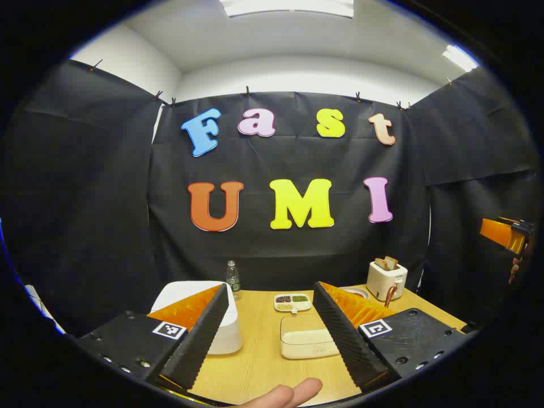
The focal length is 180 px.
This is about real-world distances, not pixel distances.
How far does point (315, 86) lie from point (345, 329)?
58.03 inches

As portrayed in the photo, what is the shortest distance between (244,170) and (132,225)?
0.719 metres

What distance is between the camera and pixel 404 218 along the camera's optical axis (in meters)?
0.841

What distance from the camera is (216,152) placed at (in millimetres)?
960

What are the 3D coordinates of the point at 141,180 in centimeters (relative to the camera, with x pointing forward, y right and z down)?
(83.3, -74.5, -15.6)

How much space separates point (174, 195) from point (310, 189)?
76.6cm

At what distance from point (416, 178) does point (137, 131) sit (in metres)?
1.707

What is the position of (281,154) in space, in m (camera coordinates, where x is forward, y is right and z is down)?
(0.955, 0.050, -0.308)

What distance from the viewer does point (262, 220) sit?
932 millimetres

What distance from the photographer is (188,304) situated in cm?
8.9

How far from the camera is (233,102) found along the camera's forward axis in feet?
3.211

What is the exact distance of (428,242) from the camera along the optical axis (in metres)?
0.724

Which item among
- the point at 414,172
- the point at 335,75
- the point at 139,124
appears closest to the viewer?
the point at 139,124

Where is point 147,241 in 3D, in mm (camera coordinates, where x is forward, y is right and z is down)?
(834, -716, 235)

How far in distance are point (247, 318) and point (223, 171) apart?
816 mm

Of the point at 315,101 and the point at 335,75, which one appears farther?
the point at 335,75

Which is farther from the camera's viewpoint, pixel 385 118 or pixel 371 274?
pixel 385 118

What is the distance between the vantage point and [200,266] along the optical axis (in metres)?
0.906

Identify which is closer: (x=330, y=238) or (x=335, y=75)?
(x=330, y=238)

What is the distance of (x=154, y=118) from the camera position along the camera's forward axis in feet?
2.830

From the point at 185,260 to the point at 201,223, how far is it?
0.275 metres

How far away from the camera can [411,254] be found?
0.758 metres

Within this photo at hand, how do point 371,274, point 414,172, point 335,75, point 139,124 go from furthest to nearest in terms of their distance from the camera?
point 335,75 > point 414,172 > point 139,124 > point 371,274
